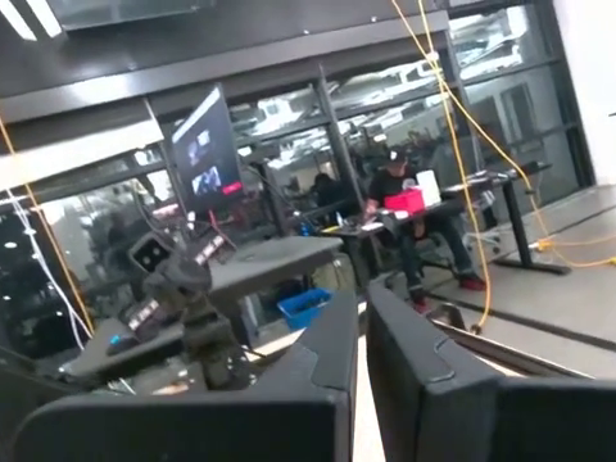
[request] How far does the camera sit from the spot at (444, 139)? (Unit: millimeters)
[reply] approx. 4210 millimeters
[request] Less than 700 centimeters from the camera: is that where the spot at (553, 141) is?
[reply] yes
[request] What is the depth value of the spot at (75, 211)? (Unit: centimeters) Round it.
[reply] approx. 346 centimeters
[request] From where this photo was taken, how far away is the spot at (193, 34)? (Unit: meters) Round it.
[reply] approx. 3.39 meters
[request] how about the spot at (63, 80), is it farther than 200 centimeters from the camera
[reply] yes
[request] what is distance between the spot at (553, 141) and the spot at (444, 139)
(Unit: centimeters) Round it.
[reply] approx. 147 centimeters
